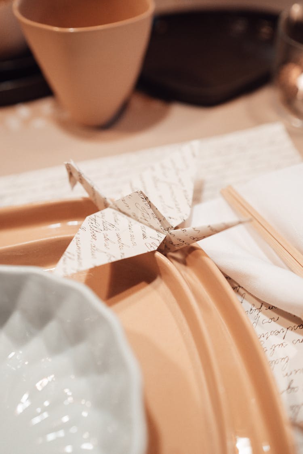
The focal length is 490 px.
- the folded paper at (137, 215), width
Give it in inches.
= 4
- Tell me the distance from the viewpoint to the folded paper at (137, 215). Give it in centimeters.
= 29
